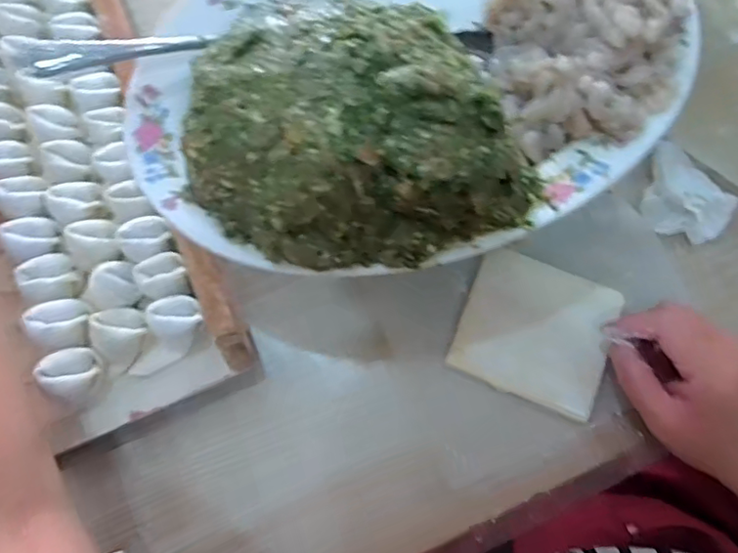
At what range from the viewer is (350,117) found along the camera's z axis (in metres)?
0.263

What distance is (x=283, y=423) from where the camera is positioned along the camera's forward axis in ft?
1.295

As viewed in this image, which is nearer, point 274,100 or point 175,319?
point 274,100

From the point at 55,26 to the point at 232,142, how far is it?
252 mm

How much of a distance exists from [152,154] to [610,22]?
0.895 ft

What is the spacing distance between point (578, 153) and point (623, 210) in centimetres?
11.1

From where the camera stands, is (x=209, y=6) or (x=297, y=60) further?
(x=209, y=6)

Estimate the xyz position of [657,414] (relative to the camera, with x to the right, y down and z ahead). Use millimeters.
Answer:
(173, 83, 329)

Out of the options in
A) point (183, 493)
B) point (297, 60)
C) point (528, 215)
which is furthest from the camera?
point (183, 493)

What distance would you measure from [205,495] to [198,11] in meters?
0.312

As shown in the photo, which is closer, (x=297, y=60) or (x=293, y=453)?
(x=297, y=60)

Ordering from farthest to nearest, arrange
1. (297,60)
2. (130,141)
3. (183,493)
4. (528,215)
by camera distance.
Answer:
(183,493), (130,141), (528,215), (297,60)

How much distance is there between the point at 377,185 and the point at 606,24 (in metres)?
0.168

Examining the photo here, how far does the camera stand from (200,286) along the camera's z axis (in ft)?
1.232

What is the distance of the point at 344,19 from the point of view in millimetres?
283

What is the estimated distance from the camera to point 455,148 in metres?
0.262

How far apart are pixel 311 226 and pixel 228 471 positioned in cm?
19.2

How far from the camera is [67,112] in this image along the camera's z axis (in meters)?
0.425

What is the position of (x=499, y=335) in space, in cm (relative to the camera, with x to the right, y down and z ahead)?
(8.9, 4.0, 38.0)

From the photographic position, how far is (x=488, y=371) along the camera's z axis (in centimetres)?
37.6

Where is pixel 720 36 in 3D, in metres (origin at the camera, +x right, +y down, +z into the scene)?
(0.212, -0.145, 0.327)

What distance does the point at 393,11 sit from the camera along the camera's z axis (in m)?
0.308

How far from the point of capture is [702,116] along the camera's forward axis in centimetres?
36.2
